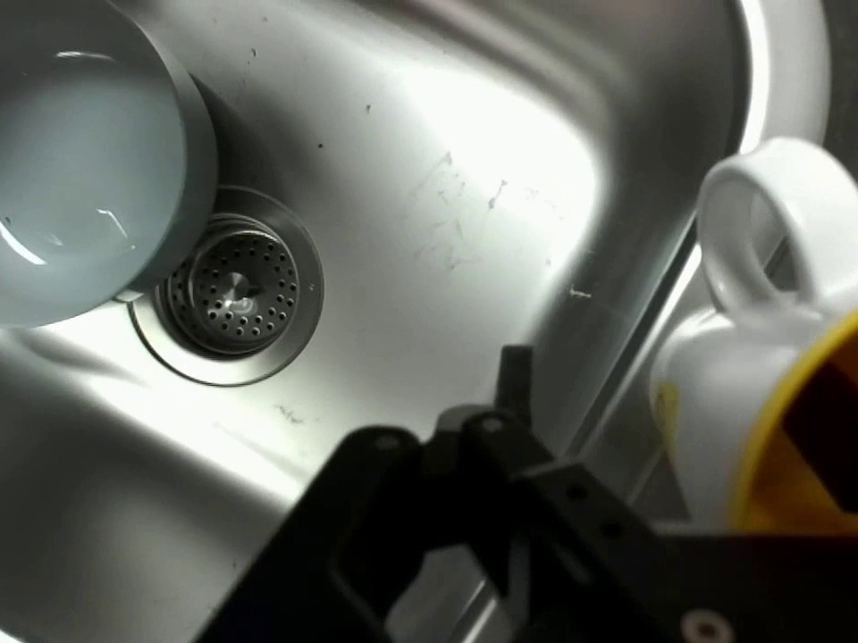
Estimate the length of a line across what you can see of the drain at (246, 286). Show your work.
Actual span ≈ 11.7 cm
Edges: (179, 372), (298, 221)
Span in pixels = √((298 - 179)² + (372 - 221)²) = 192 px
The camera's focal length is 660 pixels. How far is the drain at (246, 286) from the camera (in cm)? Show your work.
Depth = focal length · actual span / span in pixels = 660 · 11.7 / 192 = 40.2 cm
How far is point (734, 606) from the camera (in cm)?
7.6
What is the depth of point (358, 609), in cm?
8.2
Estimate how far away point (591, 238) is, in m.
0.37
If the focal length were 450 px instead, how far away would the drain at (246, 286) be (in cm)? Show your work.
Depth = focal length · actual span / span in pixels = 450 · 11.7 / 192 = 27.4 cm
